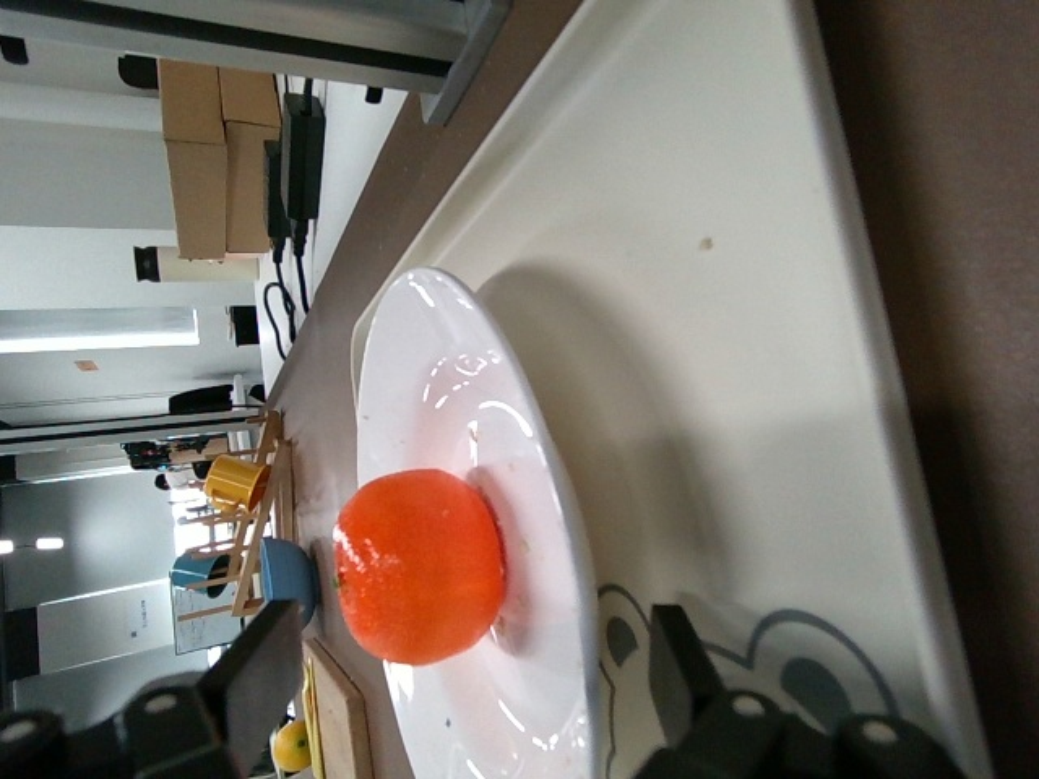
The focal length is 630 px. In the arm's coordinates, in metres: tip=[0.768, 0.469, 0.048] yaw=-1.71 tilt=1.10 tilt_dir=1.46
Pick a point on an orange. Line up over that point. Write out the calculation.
Orange: at (419, 560)
Where the gripper would land: (617, 585)
Offset right in the image ~ -0.053 m
Offset up in the image ~ -0.003 m
Image right, in the arm's axes = (cos(yaw), sin(yaw)) = (cos(-1.71), sin(-1.71)) = (-0.139, -0.990)
Image up, in the arm's axes = (-sin(yaw), cos(yaw)) = (0.990, -0.139)
Move = offset right * image right + offset up * image up = -0.053 * (-0.139, -0.990) + (-0.003) * (0.990, -0.139) = (0.004, 0.053) m
Goal = tip + move = (0.768, 0.469) + (0.004, 0.053) = (0.772, 0.522) m
Distance to move = sqrt(0.004**2 + 0.053**2) = 0.053 m
Lined up already (within 0.02 m)? 0.053 >= 0.02, so no
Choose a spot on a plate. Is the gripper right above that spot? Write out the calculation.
Plate: at (504, 710)
Where the gripper would land: (617, 585)
Offset right in the image ~ -0.070 m
Offset up in the image ~ -0.082 m
Image right, in the arm's axes = (cos(yaw), sin(yaw)) = (cos(-1.71), sin(-1.71)) = (-0.139, -0.990)
Image up, in the arm's axes = (-sin(yaw), cos(yaw)) = (0.990, -0.139)
Move = offset right * image right + offset up * image up = -0.070 * (-0.139, -0.990) + (-0.082) * (0.990, -0.139) = (-0.071, 0.081) m
Goal = tip + move = (0.768, 0.469) + (-0.071, 0.081) = (0.697, 0.550) m
Distance to move = sqrt((-0.071)**2 + 0.081**2) = 0.108 m
Lined up (within 0.02 m)? 0.108 >= 0.02, so no
